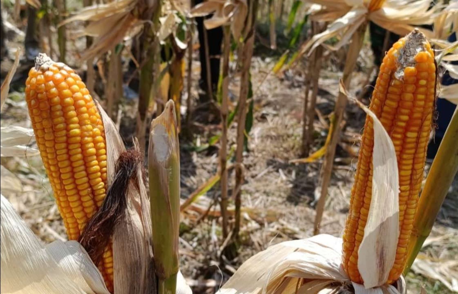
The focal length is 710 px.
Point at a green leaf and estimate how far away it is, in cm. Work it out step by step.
Position in the image: (249, 116)
Edges: (246, 150), (250, 74)
Size in pixels = √((250 − 246)² + (150 − 74)²) = 76 px
Real size ≈ 15.3 cm
Depth = focal length × real size / size in pixels = 710 × 15.3 / 76 = 142.9 cm
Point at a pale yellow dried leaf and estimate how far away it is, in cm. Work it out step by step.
Position in the image: (336, 28)
Edges: (299, 53), (367, 9)
Size in pixels = √((367 − 299)² + (53 − 9)²) = 81 px
Real size ≈ 10.6 cm
Depth = focal length × real size / size in pixels = 710 × 10.6 / 81 = 92.9 cm
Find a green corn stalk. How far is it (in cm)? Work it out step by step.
Position in the image: (164, 196)
Edges: (166, 104), (166, 292)
Size in pixels = 292 − 104 = 188 px
Real size ≈ 15.2 cm
Depth = focal length × real size / size in pixels = 710 × 15.2 / 188 = 57.4 cm
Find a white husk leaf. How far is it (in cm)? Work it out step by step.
Position in the image: (378, 218)
Edges: (341, 80), (378, 286)
Size in pixels = √((378 − 341)² + (286 − 80)²) = 209 px
Real size ≈ 18.0 cm
Depth = focal length × real size / size in pixels = 710 × 18.0 / 209 = 61.1 cm
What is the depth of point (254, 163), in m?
1.816
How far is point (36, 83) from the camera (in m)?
0.576
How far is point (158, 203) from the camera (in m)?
0.568
